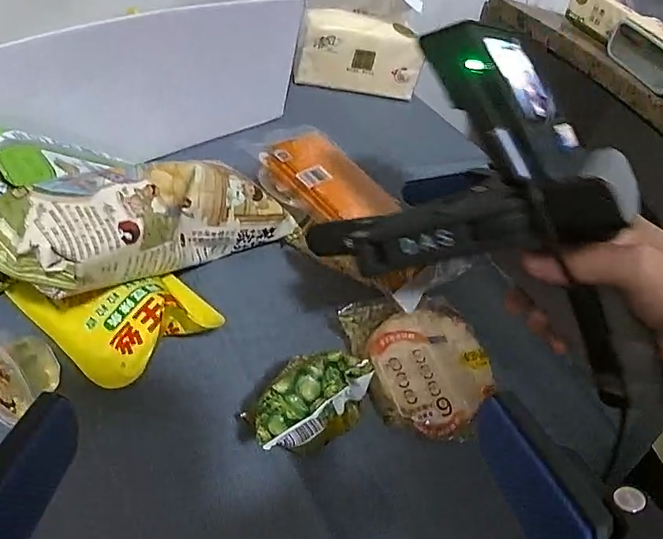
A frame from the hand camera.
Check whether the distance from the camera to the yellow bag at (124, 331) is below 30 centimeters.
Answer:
Yes
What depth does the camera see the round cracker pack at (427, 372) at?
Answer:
About 24.7 centimeters
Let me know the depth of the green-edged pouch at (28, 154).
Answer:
About 21.0 centimeters
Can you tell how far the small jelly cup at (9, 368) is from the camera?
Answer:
About 17.7 centimeters
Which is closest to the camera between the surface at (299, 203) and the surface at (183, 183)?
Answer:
The surface at (183, 183)
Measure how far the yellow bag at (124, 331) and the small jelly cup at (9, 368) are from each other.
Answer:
About 5.8 centimeters
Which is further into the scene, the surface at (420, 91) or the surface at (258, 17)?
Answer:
The surface at (420, 91)
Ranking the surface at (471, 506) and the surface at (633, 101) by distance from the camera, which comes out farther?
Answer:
The surface at (633, 101)
